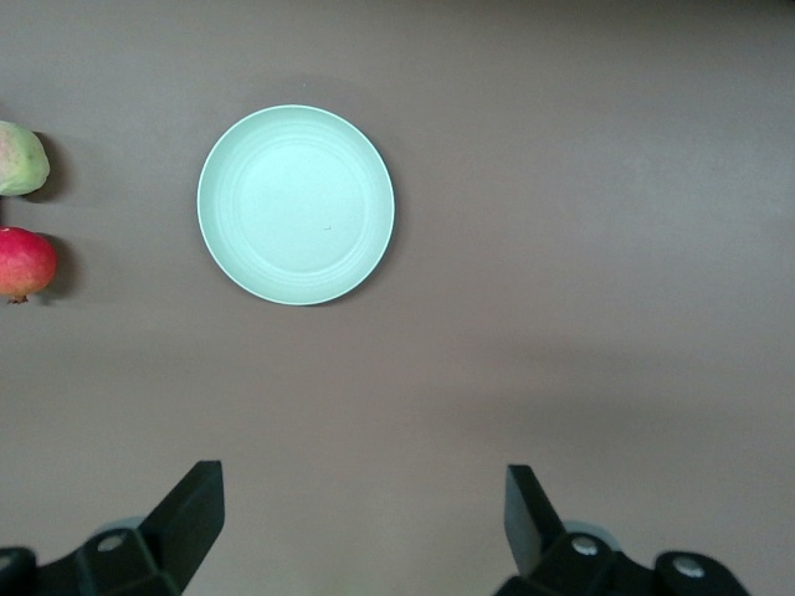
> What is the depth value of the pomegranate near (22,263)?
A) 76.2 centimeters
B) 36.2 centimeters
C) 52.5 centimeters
C
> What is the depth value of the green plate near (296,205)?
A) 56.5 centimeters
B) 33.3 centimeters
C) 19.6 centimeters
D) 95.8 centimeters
A
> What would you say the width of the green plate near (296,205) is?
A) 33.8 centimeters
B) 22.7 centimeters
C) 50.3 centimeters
B
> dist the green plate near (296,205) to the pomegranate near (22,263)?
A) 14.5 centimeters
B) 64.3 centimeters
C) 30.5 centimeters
C
